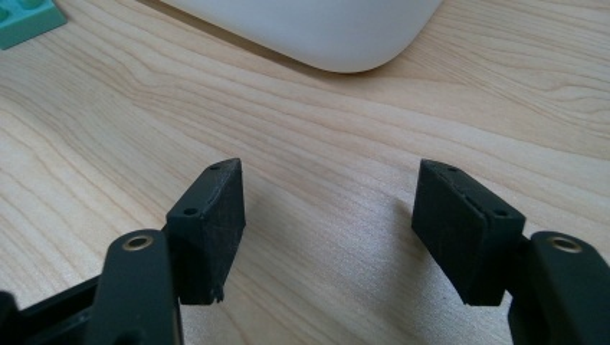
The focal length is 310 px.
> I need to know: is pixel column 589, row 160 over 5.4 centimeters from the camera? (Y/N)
Y.
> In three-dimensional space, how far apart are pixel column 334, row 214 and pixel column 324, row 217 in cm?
0.4 centimeters.
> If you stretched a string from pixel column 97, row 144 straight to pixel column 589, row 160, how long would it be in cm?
19.0 centimeters.
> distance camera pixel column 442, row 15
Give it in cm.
16.1 centimeters.
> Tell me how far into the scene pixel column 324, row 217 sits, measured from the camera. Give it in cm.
10.7 centimeters.
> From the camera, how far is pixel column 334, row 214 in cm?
10.8 centimeters.
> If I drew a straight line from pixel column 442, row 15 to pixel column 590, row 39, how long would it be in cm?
7.1 centimeters.
